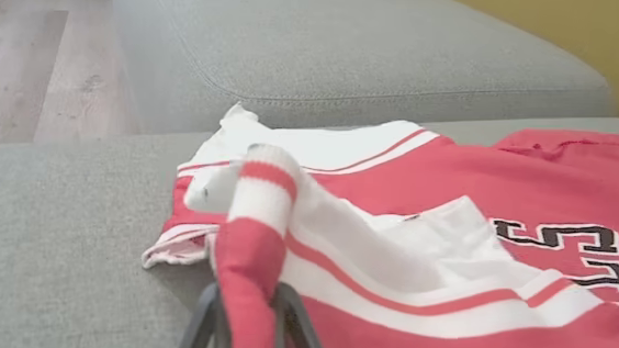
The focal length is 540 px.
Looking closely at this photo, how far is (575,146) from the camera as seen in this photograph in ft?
1.13

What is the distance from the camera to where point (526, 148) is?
336 mm

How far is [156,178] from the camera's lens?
0.29m

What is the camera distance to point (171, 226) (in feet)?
0.77

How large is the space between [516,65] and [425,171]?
17.67 inches

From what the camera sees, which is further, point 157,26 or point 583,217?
point 157,26

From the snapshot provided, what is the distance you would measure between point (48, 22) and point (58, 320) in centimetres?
202.6

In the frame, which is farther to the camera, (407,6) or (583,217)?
(407,6)

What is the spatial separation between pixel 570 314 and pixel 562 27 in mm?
803

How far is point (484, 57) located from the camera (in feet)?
2.26

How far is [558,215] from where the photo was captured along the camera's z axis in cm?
27.7

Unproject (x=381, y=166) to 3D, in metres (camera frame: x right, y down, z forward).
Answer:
(0.039, -0.003, 0.306)

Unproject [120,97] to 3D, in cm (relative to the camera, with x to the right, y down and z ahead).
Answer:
(-48.6, -19.8, 137.2)

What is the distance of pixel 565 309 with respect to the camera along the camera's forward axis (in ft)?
0.62

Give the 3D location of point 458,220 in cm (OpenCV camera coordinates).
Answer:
(6.2, 2.0, 23.5)

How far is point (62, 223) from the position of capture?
0.24 meters

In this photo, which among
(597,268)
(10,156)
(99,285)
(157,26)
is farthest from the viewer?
(157,26)

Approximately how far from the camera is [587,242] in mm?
261

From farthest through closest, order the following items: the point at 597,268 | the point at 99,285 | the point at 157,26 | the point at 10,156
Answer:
the point at 157,26, the point at 10,156, the point at 597,268, the point at 99,285

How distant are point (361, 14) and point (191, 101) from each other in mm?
279

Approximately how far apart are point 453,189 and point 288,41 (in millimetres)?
403

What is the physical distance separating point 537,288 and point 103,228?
7.18 inches
